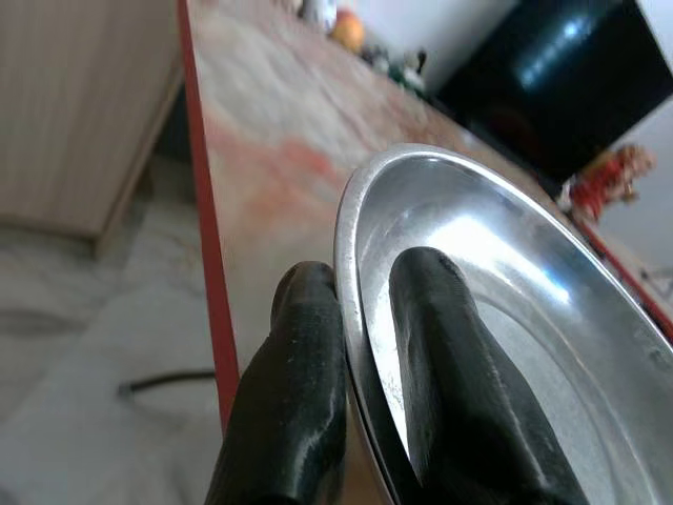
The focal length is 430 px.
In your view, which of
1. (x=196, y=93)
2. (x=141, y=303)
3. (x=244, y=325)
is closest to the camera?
(x=244, y=325)

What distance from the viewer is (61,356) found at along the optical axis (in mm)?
815

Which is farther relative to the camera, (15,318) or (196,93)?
(15,318)

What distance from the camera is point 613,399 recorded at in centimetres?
19.3

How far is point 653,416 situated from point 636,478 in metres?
0.031

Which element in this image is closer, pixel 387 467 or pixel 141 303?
pixel 387 467

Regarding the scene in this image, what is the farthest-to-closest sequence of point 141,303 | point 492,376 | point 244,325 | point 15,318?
point 141,303, point 15,318, point 244,325, point 492,376

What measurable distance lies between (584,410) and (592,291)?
0.059 metres

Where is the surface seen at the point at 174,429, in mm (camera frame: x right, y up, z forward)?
(-332, -357, 845)

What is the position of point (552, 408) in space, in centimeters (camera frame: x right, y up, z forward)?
(8.8, -6.5, 17.5)

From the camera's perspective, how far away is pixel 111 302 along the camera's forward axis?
0.916 metres

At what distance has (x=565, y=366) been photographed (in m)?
0.198

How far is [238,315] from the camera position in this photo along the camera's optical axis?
0.608 feet

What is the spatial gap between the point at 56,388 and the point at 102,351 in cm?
9.8

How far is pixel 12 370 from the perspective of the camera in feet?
2.532

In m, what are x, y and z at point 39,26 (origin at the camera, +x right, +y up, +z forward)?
(-0.435, 0.324, 0.612)

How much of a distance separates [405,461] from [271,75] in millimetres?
386

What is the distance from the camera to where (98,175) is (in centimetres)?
82.6

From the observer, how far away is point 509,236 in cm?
20.7

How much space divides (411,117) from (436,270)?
0.581m

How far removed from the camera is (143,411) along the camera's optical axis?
32.85 inches

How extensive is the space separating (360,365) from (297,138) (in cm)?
28.6

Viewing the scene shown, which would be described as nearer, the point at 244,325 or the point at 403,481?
the point at 403,481
